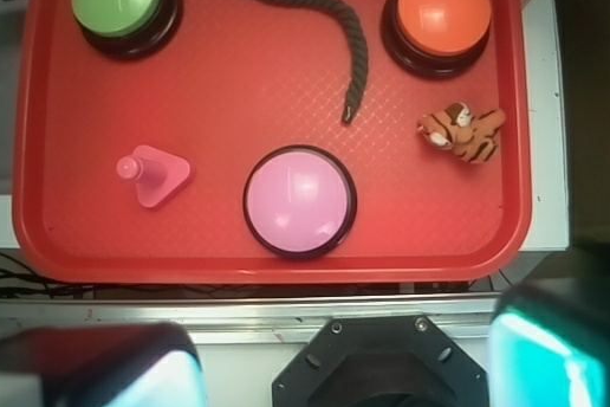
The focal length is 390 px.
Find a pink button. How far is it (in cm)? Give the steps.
Location: (300, 200)
Endpoints: (244, 202), (356, 202)
Size in pixels = 356 - 244 = 112 px
Actual size ≈ 7.8 cm
Distance = focal length * actual size / size in pixels = 390 * 7.8 / 112 = 27.2 cm
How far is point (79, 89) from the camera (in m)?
0.305
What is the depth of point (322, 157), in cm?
27.5
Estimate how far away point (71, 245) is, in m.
0.293
